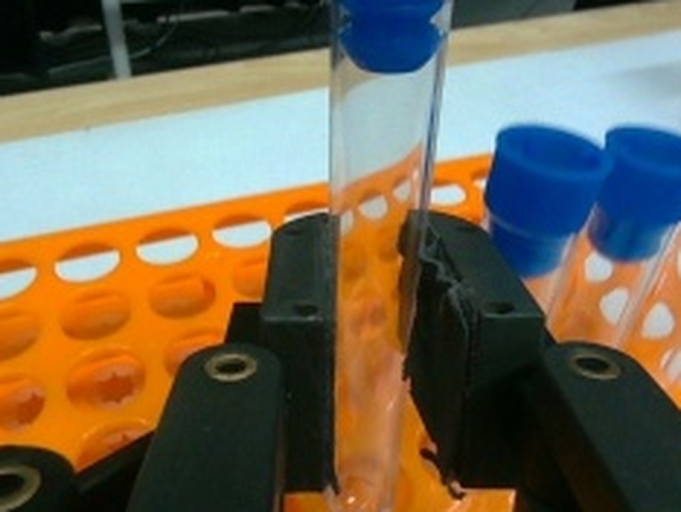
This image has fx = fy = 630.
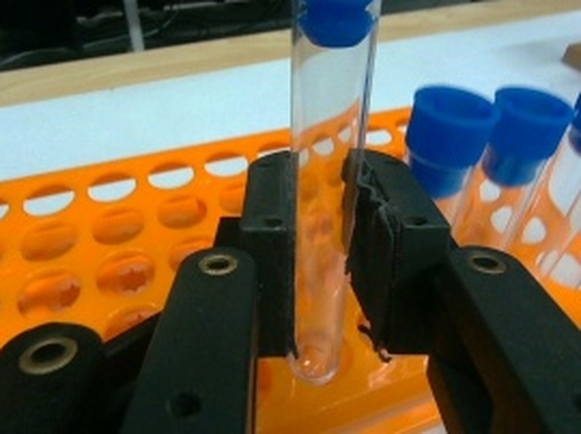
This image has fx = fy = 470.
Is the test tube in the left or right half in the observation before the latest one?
Right.

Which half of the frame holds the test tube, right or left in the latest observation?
Right.

